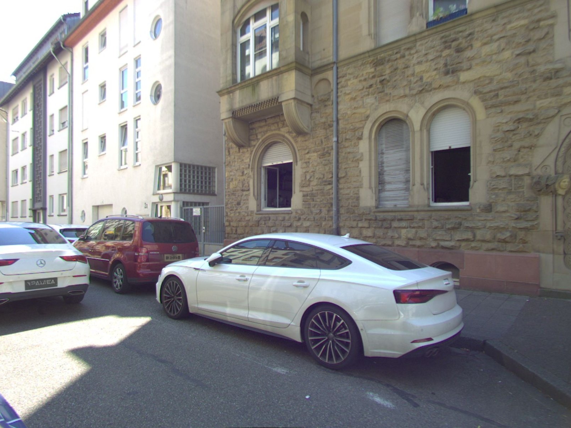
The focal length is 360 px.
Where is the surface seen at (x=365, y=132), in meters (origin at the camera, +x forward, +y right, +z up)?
(8.70, 1.93, 1.90)

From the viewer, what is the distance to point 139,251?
695 cm

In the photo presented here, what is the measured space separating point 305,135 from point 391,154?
8.13 feet

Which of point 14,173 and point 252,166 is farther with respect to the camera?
point 14,173

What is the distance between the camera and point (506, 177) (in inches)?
269

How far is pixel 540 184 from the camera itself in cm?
649

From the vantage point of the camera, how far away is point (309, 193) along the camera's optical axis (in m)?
9.74

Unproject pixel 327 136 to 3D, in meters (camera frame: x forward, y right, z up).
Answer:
(9.41, 1.11, 1.99)

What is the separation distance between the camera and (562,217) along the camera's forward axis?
6339 mm

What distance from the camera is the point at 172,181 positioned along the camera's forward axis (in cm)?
1680

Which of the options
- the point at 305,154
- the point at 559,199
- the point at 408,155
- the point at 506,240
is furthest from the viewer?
the point at 305,154

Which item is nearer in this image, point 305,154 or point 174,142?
point 305,154

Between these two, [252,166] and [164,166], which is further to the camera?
[164,166]

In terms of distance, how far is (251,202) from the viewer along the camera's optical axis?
11238 millimetres

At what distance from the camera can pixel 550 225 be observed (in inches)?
252

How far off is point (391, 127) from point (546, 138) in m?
2.99

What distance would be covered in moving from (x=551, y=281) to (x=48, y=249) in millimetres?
8327

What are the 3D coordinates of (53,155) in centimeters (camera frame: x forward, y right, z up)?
(2408, -1623, 400)

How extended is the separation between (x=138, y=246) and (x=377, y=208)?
5386mm

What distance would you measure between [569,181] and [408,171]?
9.26 feet

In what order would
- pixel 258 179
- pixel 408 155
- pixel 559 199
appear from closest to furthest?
pixel 559 199, pixel 408 155, pixel 258 179

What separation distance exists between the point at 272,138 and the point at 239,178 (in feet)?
5.92

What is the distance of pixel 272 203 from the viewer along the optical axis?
514 inches
